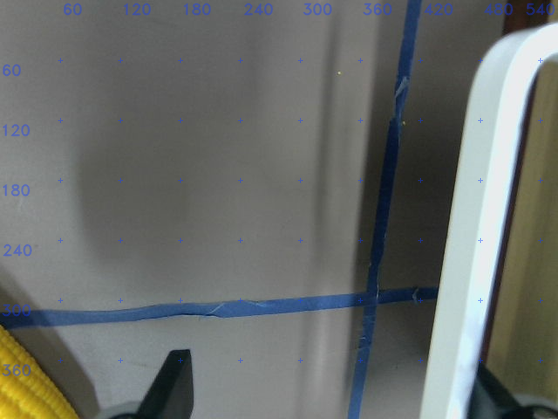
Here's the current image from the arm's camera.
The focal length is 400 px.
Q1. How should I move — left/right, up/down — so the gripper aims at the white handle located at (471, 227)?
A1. right: 4.7cm, up: 5.6cm

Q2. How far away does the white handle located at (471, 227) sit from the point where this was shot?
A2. 12.7cm

